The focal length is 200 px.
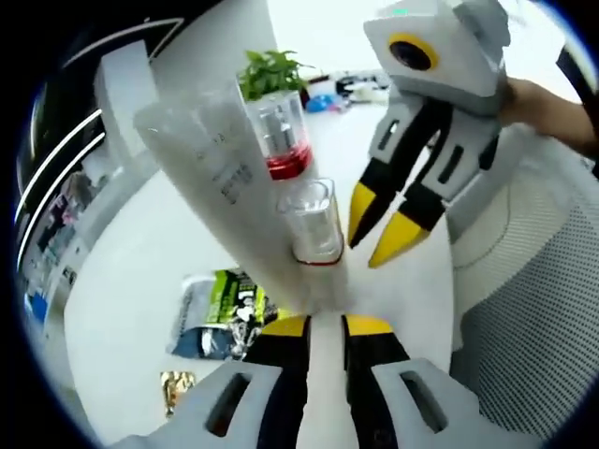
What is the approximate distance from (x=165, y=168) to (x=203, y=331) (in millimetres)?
194

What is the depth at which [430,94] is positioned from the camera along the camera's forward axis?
8.9 cm

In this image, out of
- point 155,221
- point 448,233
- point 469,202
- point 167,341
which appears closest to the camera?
point 167,341

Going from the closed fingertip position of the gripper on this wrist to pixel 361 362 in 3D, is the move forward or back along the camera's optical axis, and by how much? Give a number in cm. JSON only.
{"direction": "back", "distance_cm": 6.1}

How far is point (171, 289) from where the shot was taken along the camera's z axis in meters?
0.220

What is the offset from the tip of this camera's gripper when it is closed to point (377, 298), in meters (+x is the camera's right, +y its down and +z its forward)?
(0.057, 0.014, 0.051)

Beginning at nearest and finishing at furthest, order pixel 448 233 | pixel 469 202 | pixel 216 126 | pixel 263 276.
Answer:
pixel 216 126 < pixel 263 276 < pixel 469 202 < pixel 448 233

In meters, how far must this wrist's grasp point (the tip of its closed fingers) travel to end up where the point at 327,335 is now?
0.056

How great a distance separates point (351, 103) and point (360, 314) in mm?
886

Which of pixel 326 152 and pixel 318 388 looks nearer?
pixel 318 388

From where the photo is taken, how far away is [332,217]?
0.099m

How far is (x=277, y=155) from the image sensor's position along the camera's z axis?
0.370 feet

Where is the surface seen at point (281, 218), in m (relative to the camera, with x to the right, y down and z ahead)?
(-0.020, -0.006, 0.102)

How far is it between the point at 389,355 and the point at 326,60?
7.688 ft

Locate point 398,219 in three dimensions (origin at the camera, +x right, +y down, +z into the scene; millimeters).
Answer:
(48, -7, 115)

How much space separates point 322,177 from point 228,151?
0.275 metres

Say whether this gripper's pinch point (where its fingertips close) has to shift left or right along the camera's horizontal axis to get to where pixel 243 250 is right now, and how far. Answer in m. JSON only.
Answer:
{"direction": "left", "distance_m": 0.033}

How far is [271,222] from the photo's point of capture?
0.101m

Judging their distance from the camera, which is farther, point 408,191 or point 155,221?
point 155,221

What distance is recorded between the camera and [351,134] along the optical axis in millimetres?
469

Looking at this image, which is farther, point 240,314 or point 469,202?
point 469,202

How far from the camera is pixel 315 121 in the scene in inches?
24.50

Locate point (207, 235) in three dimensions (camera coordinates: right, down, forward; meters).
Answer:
(-0.182, 0.008, 0.287)

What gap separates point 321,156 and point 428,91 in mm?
326

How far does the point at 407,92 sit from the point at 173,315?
0.337m

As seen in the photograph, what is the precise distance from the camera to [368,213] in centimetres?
13.5

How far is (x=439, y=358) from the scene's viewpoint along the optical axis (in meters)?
0.120
